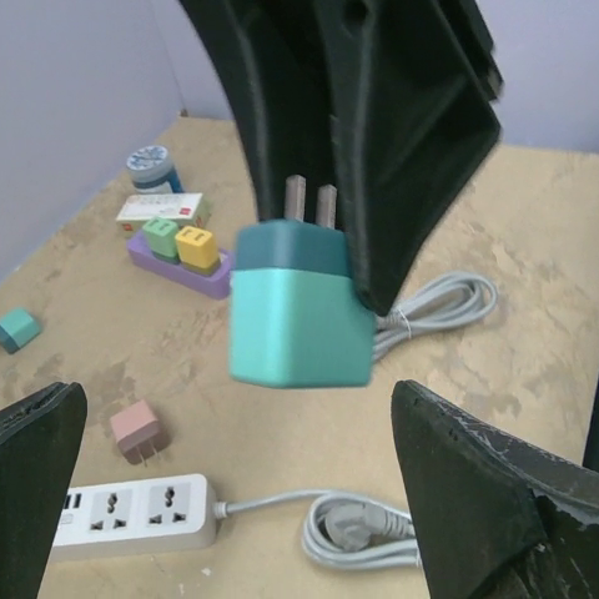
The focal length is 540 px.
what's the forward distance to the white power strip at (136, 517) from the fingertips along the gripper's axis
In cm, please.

Something like 7.9 cm.

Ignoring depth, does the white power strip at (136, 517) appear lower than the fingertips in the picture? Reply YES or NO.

YES.

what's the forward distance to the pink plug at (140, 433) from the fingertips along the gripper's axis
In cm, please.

Something like 15.8 cm.

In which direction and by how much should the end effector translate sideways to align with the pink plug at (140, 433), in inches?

Probably 4.1 in to the left.

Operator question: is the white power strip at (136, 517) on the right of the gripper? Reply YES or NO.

NO

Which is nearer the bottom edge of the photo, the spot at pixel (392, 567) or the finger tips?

The spot at pixel (392, 567) is nearer the bottom of the photo than the finger tips.

